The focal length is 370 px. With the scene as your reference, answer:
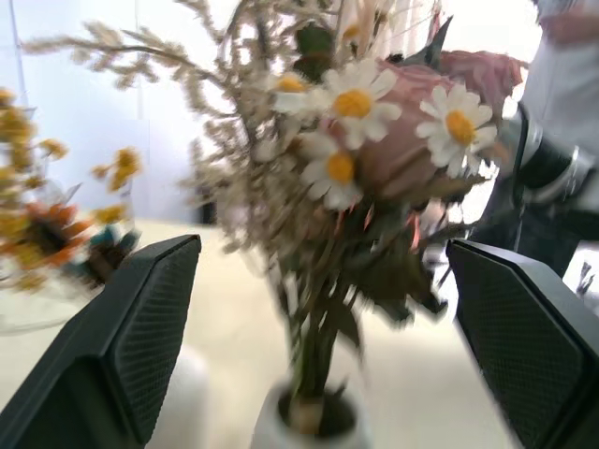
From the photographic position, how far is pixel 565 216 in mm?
358

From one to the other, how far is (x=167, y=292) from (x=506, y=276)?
7.1 cm

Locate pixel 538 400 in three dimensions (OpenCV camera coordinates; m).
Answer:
(0.044, 0.032, 0.065)

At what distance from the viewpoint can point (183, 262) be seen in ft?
0.302

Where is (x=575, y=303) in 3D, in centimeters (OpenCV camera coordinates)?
(5.0, 1.4, 6.5)

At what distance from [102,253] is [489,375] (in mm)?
199

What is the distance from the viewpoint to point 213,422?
301 millimetres

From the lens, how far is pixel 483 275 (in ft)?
0.280

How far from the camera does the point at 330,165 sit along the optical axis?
0.102 m

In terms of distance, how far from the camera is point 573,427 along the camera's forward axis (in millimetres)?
60

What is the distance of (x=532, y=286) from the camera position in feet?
0.228

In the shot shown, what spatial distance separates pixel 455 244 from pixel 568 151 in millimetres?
318

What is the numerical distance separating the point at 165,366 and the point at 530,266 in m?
0.078

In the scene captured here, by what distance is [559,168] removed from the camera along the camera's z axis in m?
0.334

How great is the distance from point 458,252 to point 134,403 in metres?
0.085

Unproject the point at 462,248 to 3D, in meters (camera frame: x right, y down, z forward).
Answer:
(0.045, 0.006, 0.099)

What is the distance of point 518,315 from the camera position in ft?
0.233
